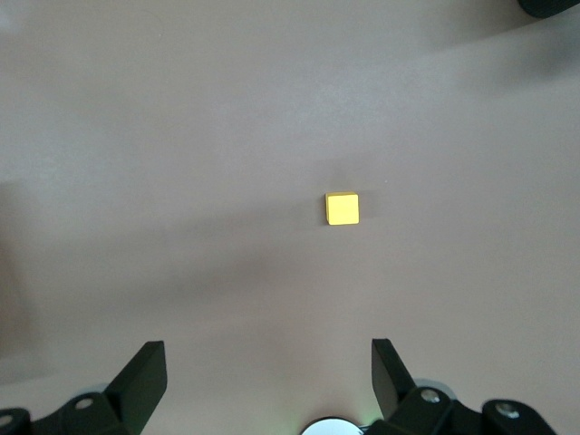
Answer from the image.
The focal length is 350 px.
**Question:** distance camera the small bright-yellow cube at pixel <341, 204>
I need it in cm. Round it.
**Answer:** 59

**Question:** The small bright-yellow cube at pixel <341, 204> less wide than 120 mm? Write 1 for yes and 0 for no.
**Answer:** 1

